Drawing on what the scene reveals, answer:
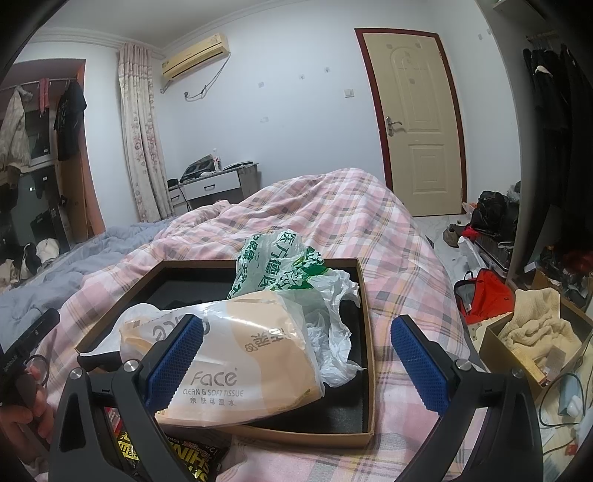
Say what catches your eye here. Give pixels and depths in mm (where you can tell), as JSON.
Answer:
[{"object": "cardboard box", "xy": [365, 334]}, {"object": "tissue pack", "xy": [237, 356], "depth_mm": 125}]

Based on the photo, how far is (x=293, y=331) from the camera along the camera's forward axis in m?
0.128

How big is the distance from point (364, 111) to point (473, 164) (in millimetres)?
1207

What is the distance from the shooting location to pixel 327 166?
2090 mm

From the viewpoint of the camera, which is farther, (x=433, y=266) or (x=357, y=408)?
(x=433, y=266)

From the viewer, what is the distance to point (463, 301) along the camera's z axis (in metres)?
0.851

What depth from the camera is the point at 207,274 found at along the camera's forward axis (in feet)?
1.116

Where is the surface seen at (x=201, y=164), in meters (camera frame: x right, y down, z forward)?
(-0.970, -0.926, 2.099)

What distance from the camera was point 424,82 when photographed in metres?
1.491

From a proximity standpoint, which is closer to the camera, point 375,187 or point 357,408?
point 357,408

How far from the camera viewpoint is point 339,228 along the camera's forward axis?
48.2 centimetres

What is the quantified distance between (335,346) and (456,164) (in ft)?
8.162

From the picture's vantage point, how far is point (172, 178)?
2269 mm

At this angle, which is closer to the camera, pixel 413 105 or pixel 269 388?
pixel 269 388

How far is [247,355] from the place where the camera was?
12.5cm

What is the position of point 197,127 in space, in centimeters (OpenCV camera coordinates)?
(-107.7, -138.4, 207.7)

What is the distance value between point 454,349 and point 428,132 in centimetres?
230.3

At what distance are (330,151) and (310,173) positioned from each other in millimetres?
295
